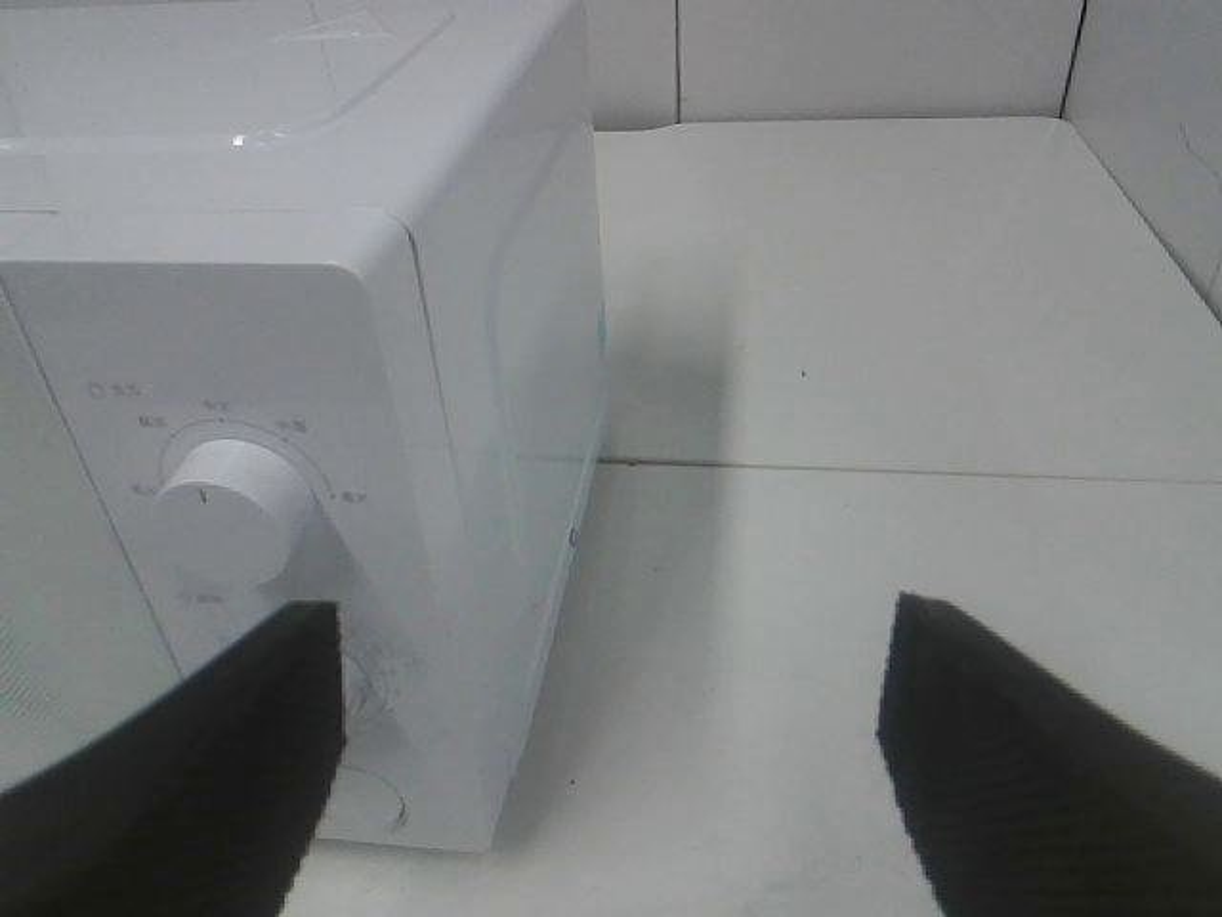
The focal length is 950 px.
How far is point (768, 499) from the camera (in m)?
0.530
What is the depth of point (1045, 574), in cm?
47.7
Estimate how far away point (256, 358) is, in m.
0.237
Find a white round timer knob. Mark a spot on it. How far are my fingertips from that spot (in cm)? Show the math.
Where the fingertips would meet: pixel (612, 668), depth: about 12.0 cm
White round timer knob: pixel (235, 507), depth: about 24.3 cm
Ahead = object depth - fingertip depth = 24.3 - 12.0 = 12.3 cm
Right of the fingertips: about -9.5 cm
Down from the fingertips: about -0.9 cm
Straight-line distance = sqrt(ahead^2 + right^2 + down^2) = sqrt(12.3^2 + (-9.5)^2 + (-0.9)^2) = 15.6 cm
